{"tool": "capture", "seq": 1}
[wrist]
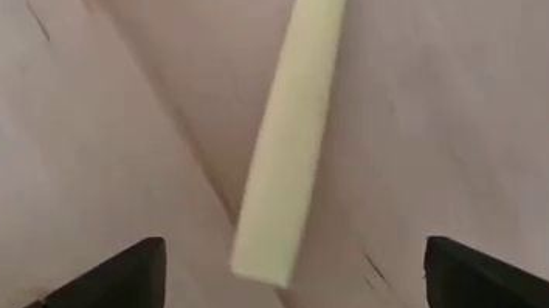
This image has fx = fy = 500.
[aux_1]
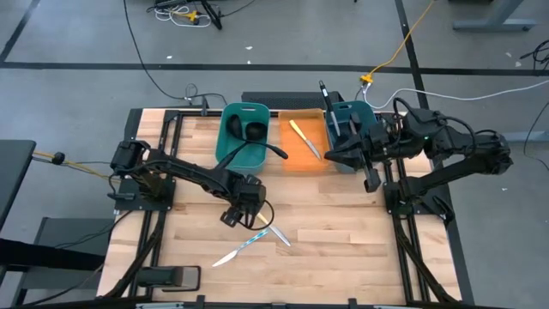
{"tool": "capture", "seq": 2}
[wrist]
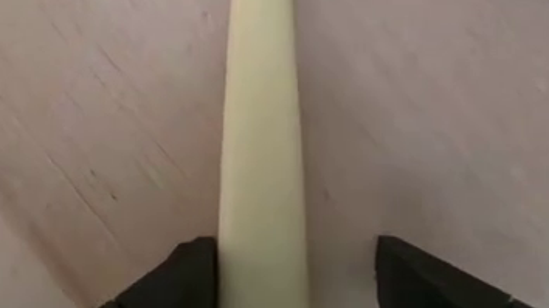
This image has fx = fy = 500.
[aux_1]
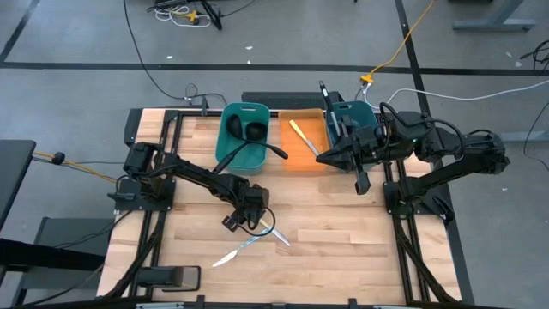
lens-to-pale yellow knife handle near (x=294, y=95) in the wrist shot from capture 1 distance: 149 millimetres.
